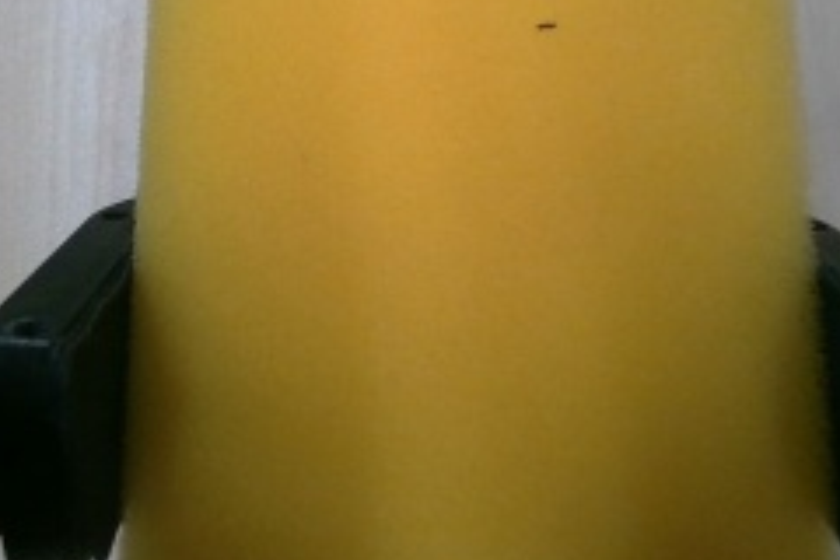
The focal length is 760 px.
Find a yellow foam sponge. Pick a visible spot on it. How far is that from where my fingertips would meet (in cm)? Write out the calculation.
Where the fingertips would meet: pixel (433, 225), depth ≈ 11.2 cm
Yellow foam sponge: pixel (474, 365), depth ≈ 6.4 cm
Ahead = object depth − fingertip depth = 6.4 − 11.2 = -4.8 cm
Right of the fingertips ≈ 0.0 cm
Down from the fingertips ≈ 0.9 cm
Straight-line distance = √(ahead² + right² + down²) = √((-4.8)² + 0.0² + 0.9²) = 4.9 cm
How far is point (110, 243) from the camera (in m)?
0.075
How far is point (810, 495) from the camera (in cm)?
6.5
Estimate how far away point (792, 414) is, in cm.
6.5
